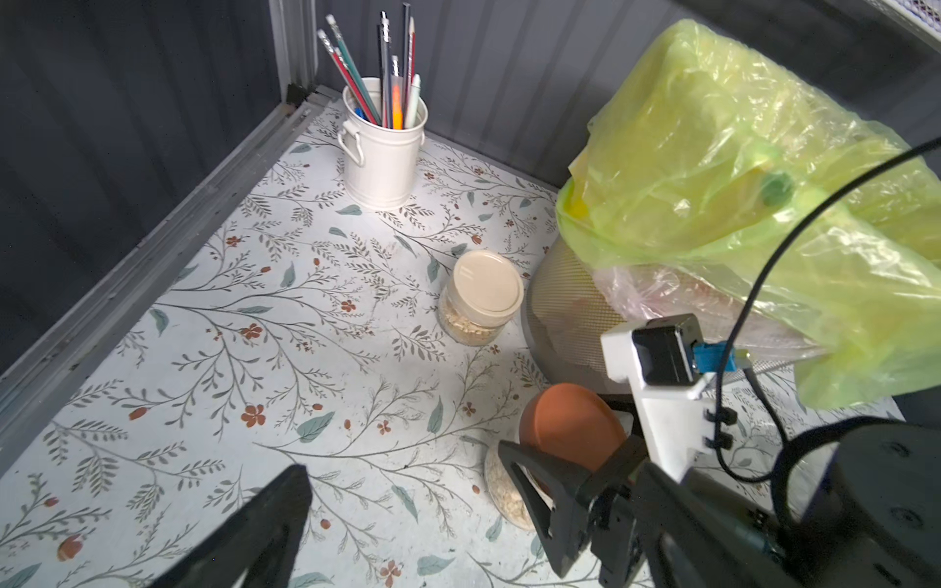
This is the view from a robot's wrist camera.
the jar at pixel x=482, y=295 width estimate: 7.3 centimetres
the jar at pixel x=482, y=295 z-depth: 33.1 centimetres
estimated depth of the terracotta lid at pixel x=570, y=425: 24.2 centimetres
